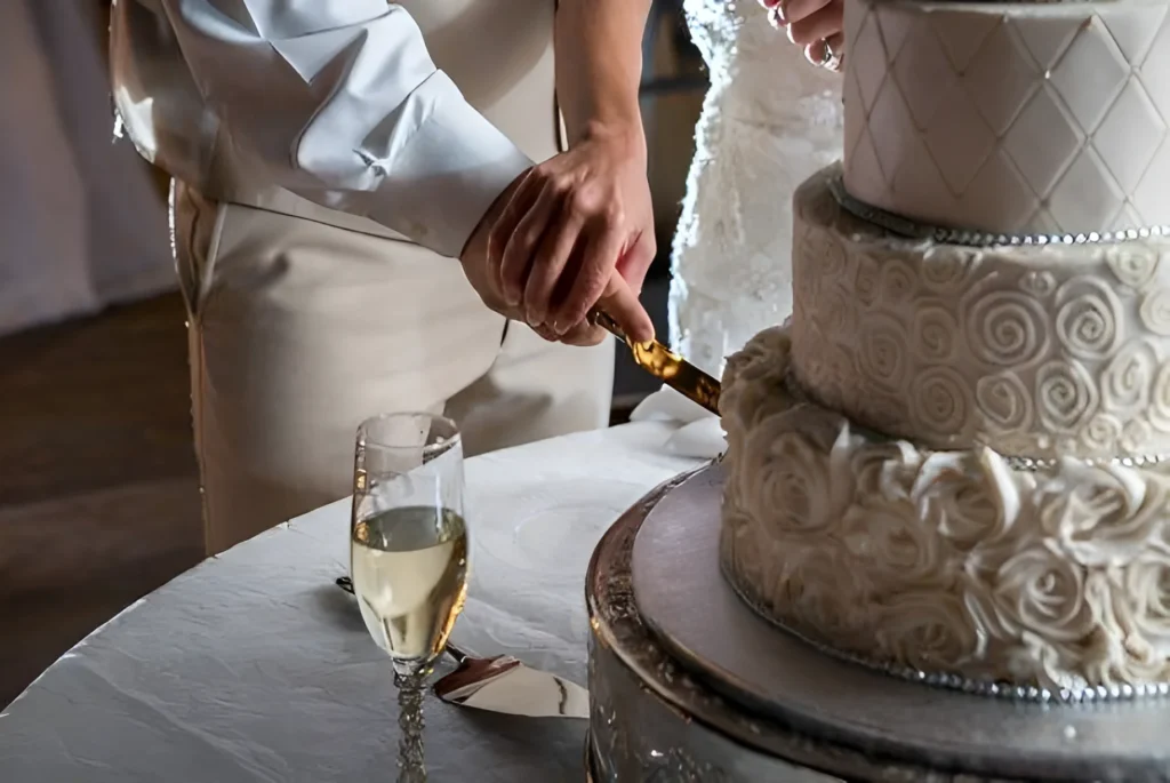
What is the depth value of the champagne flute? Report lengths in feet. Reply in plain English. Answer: It's 4.4 feet away.
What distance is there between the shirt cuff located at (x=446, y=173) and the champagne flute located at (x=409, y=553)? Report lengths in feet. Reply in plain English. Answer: My estimate is 1.3 feet.
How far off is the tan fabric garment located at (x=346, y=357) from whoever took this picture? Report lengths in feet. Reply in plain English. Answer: Close to 6.2 feet.
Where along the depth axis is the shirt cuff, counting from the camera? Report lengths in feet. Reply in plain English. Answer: It's about 5.4 feet away.
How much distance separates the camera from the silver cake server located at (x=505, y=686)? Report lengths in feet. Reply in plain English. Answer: Somewhere near 4.7 feet.
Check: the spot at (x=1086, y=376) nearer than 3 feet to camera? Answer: Nope.
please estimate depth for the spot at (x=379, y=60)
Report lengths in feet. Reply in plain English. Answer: About 5.3 feet from the camera.
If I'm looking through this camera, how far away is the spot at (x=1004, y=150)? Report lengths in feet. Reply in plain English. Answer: That's 3.8 feet.
